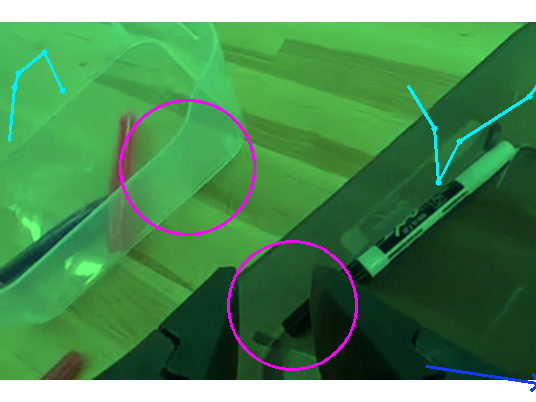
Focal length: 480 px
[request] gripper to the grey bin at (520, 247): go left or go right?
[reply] right
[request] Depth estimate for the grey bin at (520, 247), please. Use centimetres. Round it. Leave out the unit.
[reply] 21
